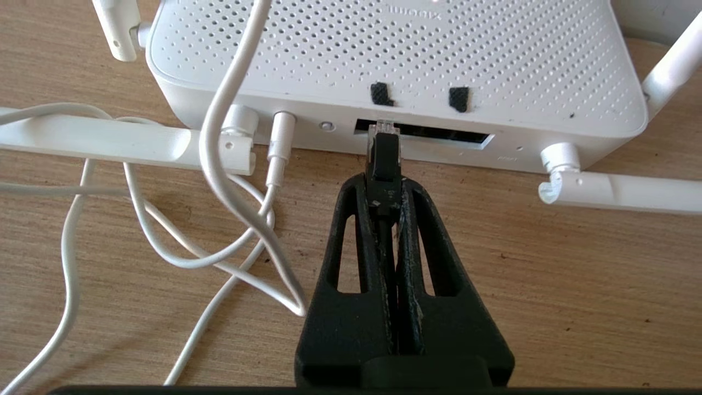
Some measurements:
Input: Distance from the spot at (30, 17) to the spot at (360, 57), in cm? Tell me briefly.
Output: 17 cm or so.
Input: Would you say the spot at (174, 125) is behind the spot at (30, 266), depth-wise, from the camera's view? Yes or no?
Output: Yes.
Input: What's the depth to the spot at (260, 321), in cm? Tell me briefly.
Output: 13 cm, roughly.
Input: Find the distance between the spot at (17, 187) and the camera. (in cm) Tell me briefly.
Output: That's 14 cm.
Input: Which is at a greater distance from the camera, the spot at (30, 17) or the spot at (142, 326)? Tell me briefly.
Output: My answer is the spot at (30, 17).
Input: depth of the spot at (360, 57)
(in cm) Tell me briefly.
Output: Maybe 13 cm.
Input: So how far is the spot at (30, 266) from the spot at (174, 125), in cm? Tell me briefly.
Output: About 7 cm.
